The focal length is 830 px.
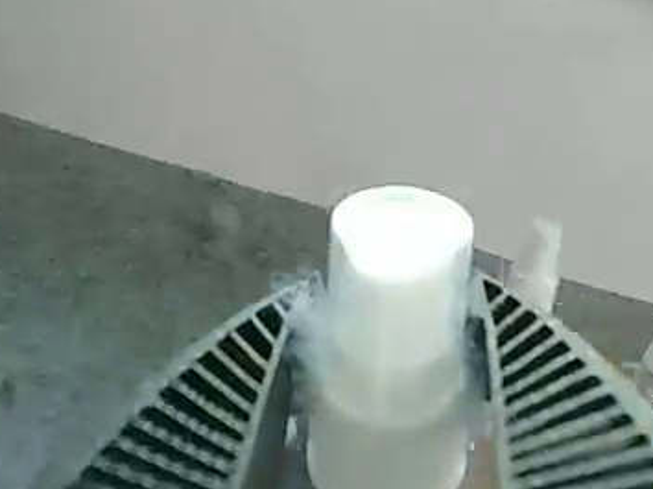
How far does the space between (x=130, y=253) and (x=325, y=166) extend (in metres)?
0.13

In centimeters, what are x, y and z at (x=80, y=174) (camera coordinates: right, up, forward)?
(-14.9, 4.3, 50.8)

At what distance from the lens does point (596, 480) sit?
0.09m

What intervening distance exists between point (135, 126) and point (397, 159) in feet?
0.54

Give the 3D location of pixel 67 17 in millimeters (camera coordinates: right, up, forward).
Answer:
(-148, 130, 474)

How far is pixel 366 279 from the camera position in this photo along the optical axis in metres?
0.12

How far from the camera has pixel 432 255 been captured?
0.382 feet

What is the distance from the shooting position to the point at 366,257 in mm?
116

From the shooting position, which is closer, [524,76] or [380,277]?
[380,277]

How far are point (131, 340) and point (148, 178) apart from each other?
0.437 feet

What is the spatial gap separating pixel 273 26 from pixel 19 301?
0.660ft

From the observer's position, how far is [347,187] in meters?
0.53

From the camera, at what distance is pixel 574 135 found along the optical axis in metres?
0.51

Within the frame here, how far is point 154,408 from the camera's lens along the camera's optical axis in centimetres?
10.7

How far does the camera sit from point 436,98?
1.619 ft

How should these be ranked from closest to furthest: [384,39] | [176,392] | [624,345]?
[176,392], [384,39], [624,345]

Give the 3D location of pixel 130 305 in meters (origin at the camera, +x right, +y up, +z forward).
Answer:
(-0.102, -0.031, 0.443)

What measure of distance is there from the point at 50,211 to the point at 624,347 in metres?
0.36

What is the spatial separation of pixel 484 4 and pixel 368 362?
37.8cm

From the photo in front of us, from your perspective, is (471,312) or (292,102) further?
(292,102)

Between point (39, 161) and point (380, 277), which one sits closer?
point (380, 277)

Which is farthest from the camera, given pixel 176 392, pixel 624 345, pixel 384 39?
pixel 624 345

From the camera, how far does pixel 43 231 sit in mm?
464
